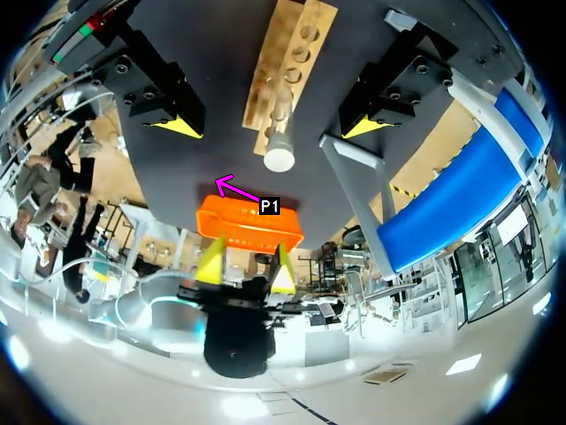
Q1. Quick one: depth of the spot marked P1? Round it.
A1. 46 centimetres

